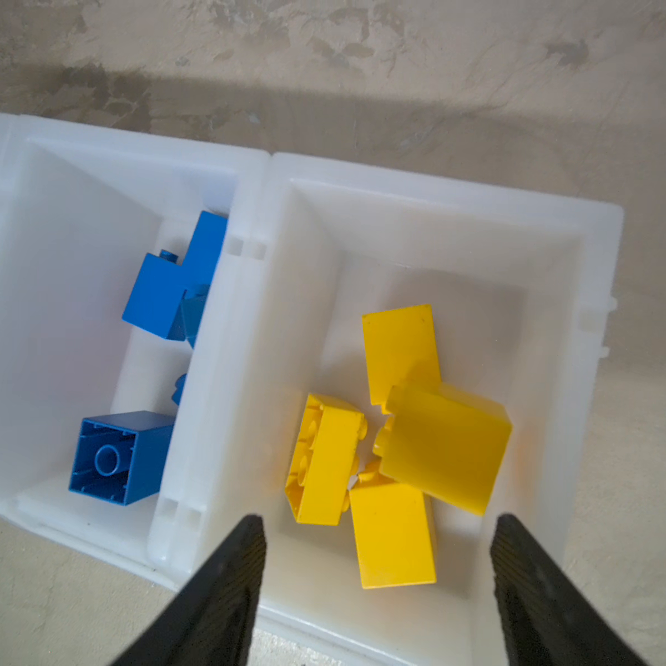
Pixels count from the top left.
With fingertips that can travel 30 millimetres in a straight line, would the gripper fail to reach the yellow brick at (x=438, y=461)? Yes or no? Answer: yes
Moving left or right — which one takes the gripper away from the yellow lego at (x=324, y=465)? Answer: right
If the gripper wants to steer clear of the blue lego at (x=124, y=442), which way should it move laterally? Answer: right
